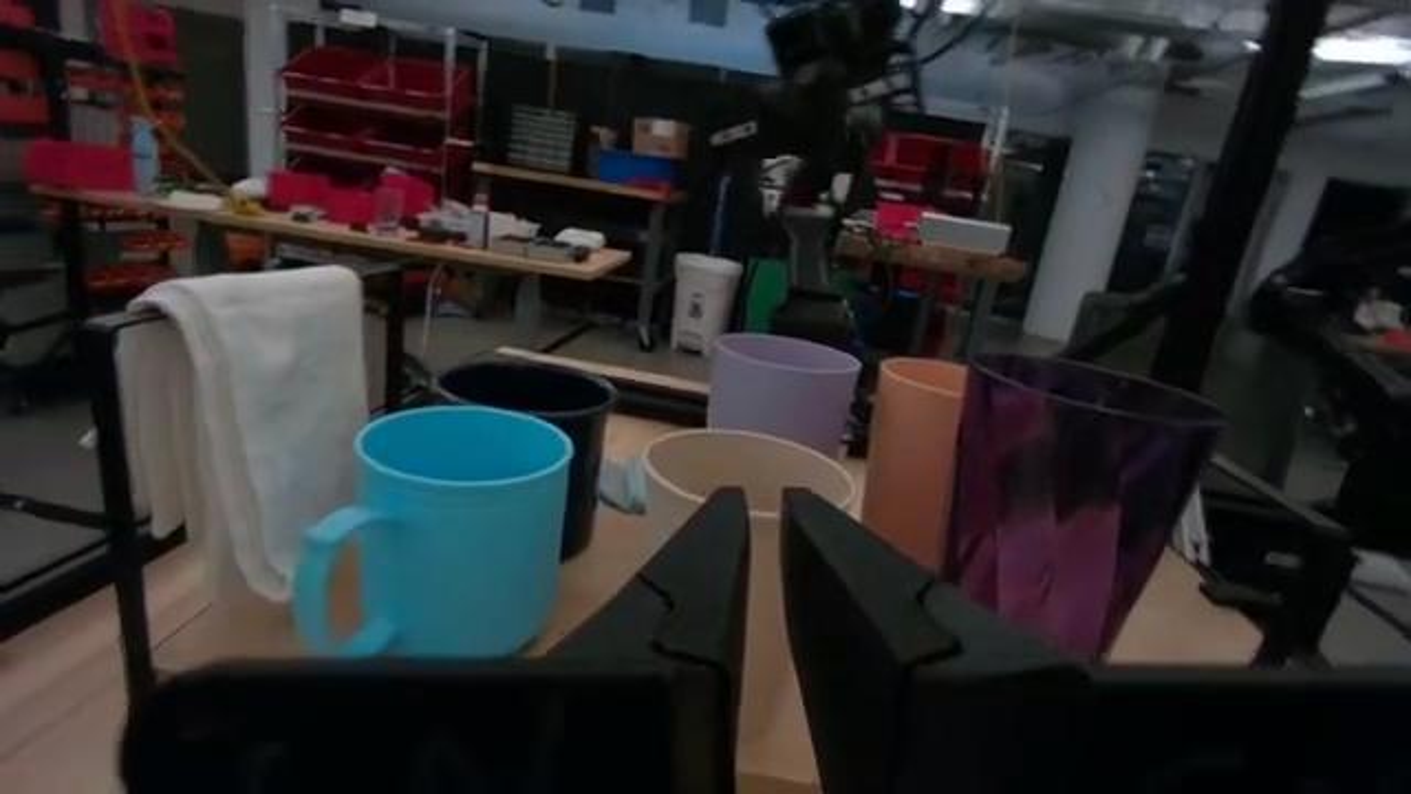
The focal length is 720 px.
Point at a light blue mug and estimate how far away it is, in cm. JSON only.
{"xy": [453, 526], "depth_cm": 26.8}
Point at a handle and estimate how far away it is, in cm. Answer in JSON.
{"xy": [356, 519], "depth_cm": 25.3}
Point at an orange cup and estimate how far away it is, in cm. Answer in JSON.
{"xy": [918, 400], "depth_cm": 35.9}
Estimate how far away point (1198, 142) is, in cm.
505.5
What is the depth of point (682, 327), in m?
5.350
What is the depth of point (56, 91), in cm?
253.2
